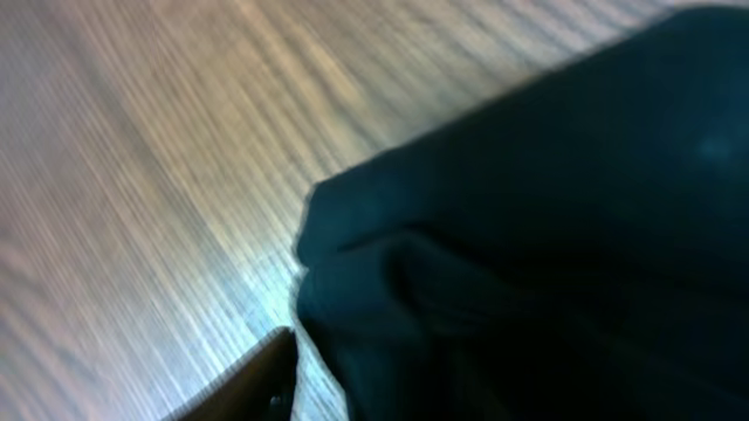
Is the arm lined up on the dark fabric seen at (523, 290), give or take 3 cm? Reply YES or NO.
NO.
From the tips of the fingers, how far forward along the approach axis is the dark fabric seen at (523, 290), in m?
Approximately 0.011 m.
